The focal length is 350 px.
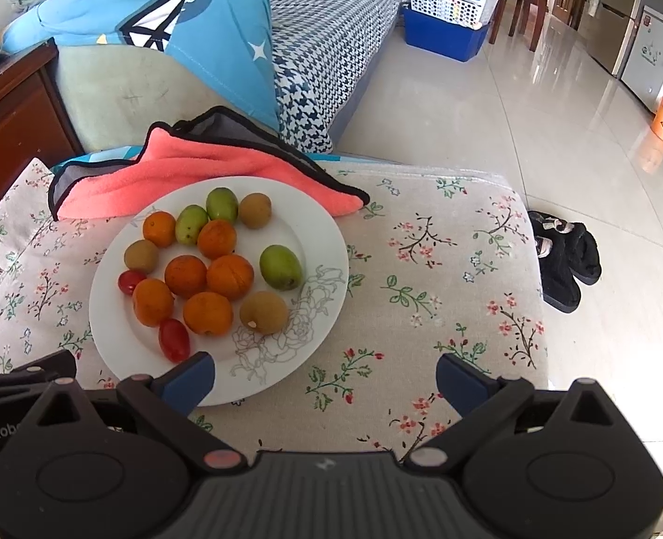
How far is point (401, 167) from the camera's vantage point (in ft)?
1.113

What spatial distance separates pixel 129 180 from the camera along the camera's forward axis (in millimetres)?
290

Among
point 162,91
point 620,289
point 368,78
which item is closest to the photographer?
point 162,91

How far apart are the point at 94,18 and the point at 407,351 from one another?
0.457 metres

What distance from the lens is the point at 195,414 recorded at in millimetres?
193

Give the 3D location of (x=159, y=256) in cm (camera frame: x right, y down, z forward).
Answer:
(-13.6, -1.1, 25.3)

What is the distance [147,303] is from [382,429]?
17.2 centimetres

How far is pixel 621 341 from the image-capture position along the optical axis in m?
0.562

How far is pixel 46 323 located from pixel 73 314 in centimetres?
3.2

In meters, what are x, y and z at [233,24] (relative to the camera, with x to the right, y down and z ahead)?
(-0.091, -0.231, 0.261)

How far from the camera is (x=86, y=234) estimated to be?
0.289 metres

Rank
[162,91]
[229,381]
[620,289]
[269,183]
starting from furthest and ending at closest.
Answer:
1. [620,289]
2. [162,91]
3. [269,183]
4. [229,381]

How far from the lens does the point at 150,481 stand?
0.045m

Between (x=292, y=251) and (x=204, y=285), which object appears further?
(x=292, y=251)

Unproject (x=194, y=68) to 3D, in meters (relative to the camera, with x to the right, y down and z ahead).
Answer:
(-0.137, -0.203, 0.291)

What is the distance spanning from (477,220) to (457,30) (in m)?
1.460

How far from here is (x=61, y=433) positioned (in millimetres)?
50

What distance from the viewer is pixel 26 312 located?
230 millimetres

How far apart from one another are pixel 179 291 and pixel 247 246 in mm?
67

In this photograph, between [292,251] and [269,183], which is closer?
[292,251]

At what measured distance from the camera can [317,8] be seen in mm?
623

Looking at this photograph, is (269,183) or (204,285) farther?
(269,183)

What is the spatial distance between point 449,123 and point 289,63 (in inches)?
30.97
